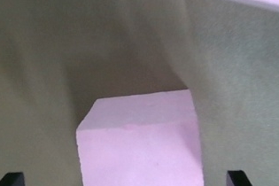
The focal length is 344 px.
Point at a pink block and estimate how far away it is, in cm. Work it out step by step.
Pixel: (142, 163)
Edges: (80, 172), (201, 159)
Span in the image = sqrt((201 - 80)**2 + (172 - 159)**2) = 122 px
True span ~ 6.0 cm
Distance from the camera = focal length * true span / span in the image = 344 * 6.0 / 122 = 16.9 cm
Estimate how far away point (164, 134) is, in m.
0.17
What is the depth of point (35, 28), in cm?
22.3
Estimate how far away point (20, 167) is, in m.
0.24
